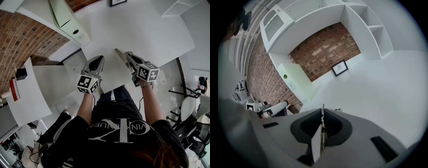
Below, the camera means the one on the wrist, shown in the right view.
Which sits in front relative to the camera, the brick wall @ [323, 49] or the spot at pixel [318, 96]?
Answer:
spot at pixel [318, 96]
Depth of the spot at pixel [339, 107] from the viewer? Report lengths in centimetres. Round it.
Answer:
17
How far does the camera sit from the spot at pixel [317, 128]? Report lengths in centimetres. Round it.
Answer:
9
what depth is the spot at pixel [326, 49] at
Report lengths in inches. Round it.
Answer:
19
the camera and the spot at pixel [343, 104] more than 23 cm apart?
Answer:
Nope
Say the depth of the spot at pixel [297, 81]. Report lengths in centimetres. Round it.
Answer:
31
